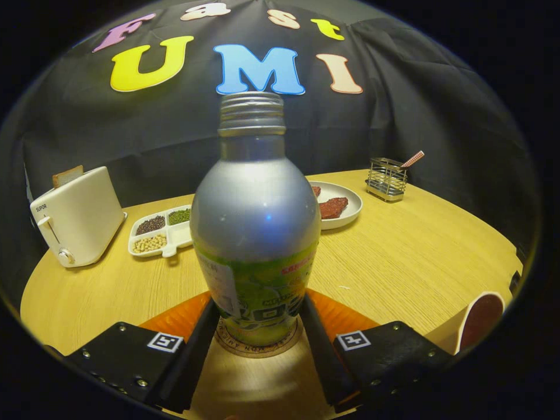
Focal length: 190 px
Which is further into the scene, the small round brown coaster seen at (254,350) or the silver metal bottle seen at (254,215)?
the small round brown coaster
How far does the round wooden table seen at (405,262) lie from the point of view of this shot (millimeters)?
215 millimeters
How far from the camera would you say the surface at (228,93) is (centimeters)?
48.2 centimeters
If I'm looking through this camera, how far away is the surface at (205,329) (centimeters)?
8.5 centimeters
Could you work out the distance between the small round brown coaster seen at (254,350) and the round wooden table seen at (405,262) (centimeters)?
22.5 centimeters
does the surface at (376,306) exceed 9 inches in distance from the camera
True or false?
false
